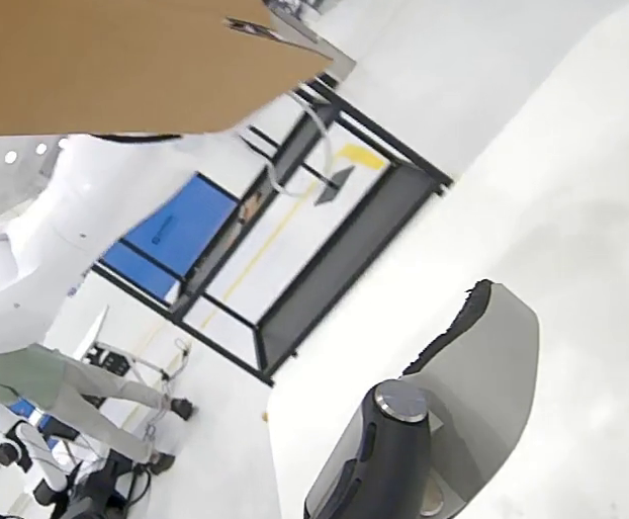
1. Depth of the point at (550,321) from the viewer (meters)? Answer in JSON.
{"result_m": 0.407}
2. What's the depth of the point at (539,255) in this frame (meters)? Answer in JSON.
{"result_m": 0.456}
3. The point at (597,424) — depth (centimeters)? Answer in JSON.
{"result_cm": 33.2}
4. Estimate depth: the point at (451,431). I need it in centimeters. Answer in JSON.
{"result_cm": 8.8}
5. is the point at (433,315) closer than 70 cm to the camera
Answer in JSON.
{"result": true}
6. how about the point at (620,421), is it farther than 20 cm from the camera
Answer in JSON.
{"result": true}
